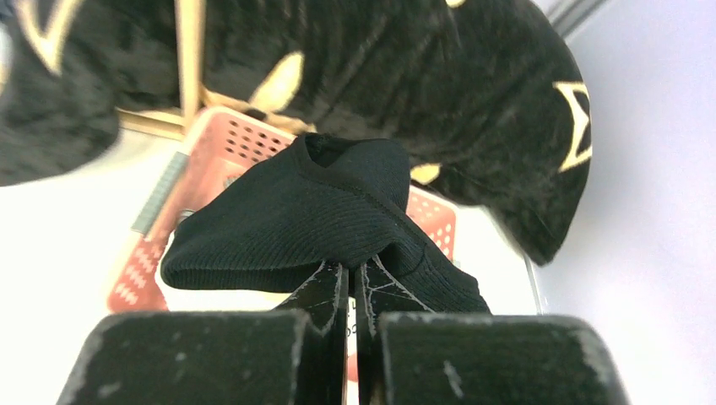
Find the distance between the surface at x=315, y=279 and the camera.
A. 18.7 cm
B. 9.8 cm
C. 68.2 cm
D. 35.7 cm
B. 9.8 cm
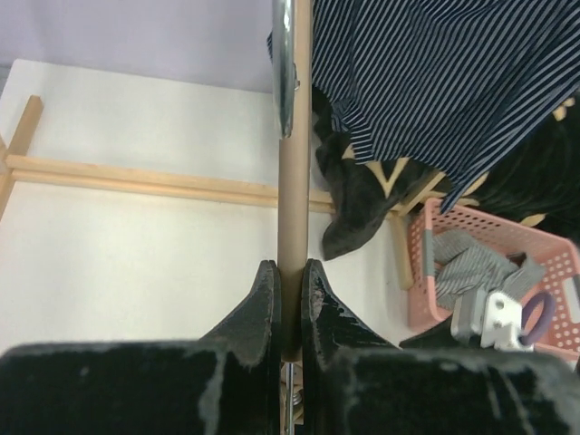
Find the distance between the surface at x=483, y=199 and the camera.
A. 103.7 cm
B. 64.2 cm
B. 64.2 cm
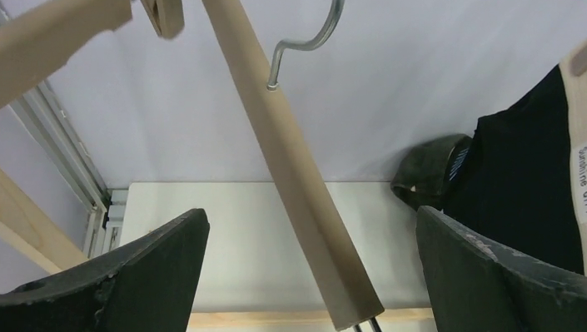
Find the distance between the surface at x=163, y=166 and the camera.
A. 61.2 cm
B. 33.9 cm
A. 61.2 cm
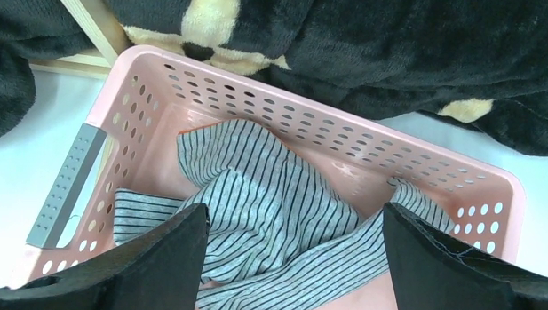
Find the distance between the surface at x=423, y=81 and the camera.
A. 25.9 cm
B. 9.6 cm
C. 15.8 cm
A. 25.9 cm
